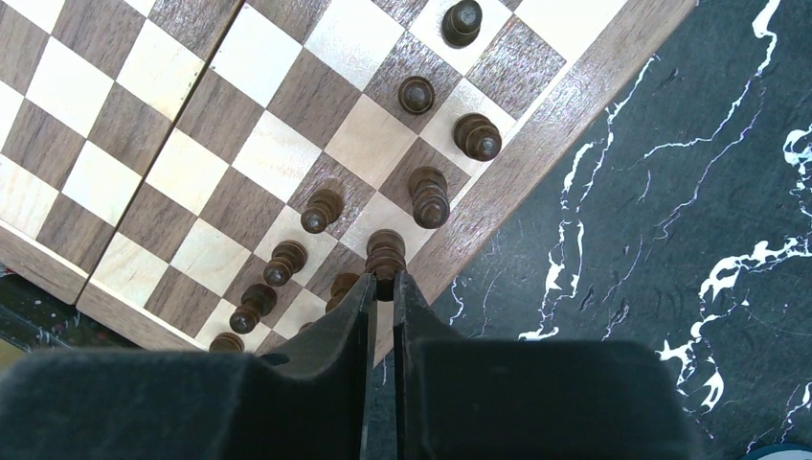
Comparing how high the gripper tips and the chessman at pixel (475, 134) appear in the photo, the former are lower.
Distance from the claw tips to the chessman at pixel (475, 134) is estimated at 61 millimeters.
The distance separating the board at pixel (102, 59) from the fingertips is 153 millimeters.
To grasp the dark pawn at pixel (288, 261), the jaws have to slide left.
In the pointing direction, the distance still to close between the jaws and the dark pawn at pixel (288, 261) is 27 millimeters.
